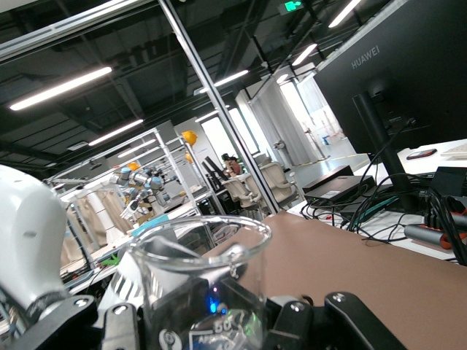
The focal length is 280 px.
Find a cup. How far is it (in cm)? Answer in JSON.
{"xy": [200, 262], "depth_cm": 9.0}
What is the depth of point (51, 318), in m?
0.091
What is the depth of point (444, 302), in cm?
40.3
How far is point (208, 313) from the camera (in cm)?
9.1
